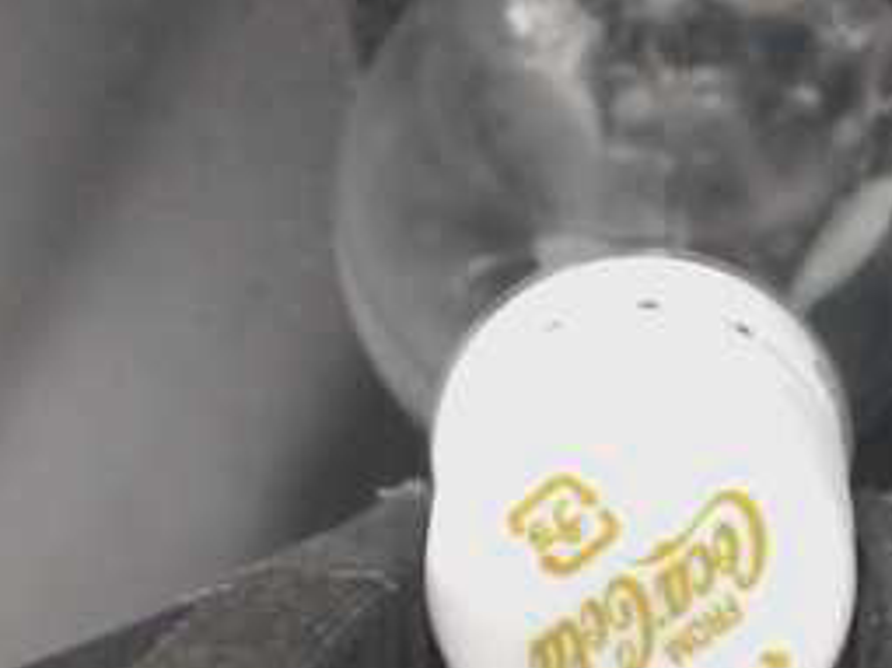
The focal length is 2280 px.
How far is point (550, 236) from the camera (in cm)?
20.0
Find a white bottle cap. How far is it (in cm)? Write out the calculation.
Location: (638, 561)
Endpoints: (428, 514), (851, 514)
Size in the image = 851 − 428 = 423 px
True size ≈ 2.8 cm
Depth = focal length × true size ÷ size in the image = 2280 × 2.8 ÷ 423 = 15.1 cm
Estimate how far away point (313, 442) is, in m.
0.362
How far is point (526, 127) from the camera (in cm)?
20.3
